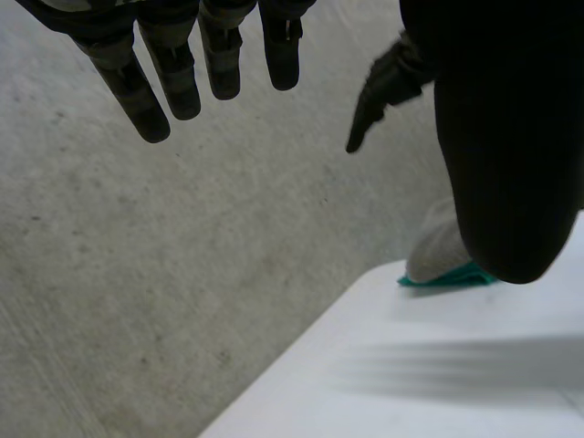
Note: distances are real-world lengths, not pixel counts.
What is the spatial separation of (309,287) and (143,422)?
1.330 ft

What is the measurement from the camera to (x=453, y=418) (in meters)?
0.325

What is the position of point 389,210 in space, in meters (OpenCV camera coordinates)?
(0.284, -0.035, 1.057)

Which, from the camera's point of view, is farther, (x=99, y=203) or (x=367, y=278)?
(x=367, y=278)

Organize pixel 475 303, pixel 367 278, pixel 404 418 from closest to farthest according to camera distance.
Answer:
pixel 404 418 < pixel 475 303 < pixel 367 278

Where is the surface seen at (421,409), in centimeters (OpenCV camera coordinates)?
(12.9, 18.8, 35.7)

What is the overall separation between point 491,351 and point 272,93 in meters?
0.738

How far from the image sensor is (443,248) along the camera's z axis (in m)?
0.529

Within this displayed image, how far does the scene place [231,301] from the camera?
683 millimetres

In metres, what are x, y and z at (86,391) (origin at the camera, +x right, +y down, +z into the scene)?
(-0.298, 0.246, 0.513)

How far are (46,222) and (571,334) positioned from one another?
68.7 cm

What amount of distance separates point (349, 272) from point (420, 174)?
526 mm

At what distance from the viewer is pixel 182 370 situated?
59.6cm

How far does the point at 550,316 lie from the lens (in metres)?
0.390

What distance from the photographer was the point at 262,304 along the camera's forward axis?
72.1 centimetres

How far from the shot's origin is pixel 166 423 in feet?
1.835

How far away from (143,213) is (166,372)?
27.1 cm

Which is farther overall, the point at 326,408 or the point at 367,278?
the point at 367,278

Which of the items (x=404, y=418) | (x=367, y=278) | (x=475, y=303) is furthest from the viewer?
(x=367, y=278)

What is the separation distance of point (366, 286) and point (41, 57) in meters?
0.754

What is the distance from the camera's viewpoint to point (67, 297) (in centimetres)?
53.0

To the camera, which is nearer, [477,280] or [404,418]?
[404,418]

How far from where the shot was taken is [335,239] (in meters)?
0.894
